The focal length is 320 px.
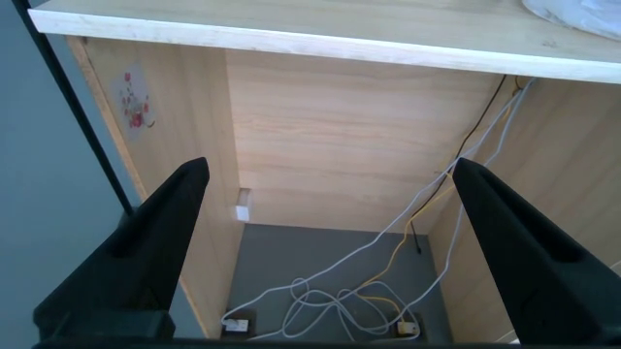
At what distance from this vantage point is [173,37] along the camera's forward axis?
1.162 ft

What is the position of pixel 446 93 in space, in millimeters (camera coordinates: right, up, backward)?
(360, 231, -833)

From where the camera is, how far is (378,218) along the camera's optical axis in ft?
3.990

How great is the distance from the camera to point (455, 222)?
107.2 centimetres

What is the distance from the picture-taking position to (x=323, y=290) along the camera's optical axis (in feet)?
3.617

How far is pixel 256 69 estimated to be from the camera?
80.5 centimetres

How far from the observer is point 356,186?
109.7 cm

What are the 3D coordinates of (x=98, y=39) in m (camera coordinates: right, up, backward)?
(-0.226, 0.153, -0.338)

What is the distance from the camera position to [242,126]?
93.3 centimetres

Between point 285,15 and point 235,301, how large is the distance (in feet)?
3.042

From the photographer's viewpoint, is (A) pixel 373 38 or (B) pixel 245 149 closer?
(A) pixel 373 38

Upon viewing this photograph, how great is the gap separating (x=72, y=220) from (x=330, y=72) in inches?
41.53

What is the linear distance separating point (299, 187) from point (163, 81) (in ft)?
2.240

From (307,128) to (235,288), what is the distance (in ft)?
1.948

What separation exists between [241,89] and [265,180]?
0.348 metres

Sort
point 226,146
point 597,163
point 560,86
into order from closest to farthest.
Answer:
point 597,163, point 560,86, point 226,146

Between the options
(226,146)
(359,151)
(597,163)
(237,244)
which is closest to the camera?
(597,163)

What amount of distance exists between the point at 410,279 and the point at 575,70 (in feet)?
2.908

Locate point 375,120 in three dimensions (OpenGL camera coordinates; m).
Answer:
(0.185, 0.172, -0.901)

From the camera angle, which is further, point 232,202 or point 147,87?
point 232,202

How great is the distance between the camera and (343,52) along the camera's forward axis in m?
0.377

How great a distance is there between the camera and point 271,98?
863 mm

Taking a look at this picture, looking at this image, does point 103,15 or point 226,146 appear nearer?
point 103,15
